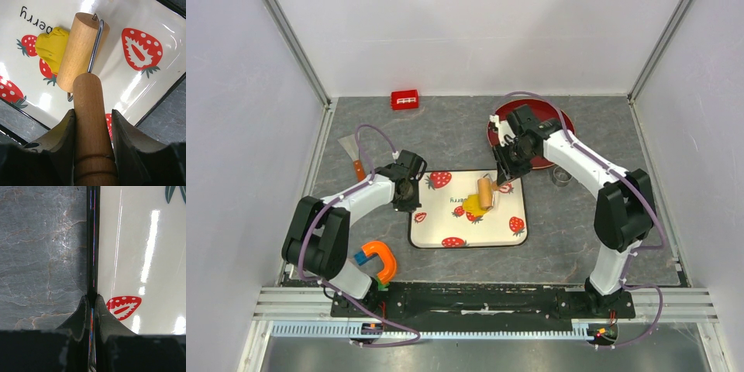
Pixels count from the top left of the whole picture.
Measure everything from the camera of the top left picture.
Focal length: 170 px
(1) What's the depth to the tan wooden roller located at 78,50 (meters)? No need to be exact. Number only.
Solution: 0.19
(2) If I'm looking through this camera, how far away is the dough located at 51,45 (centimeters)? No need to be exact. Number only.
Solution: 24
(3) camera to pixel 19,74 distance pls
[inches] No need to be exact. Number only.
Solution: 11
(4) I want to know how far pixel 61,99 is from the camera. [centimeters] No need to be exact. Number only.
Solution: 29
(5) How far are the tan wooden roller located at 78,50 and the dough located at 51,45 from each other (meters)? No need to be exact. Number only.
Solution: 0.07
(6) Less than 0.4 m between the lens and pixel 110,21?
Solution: yes
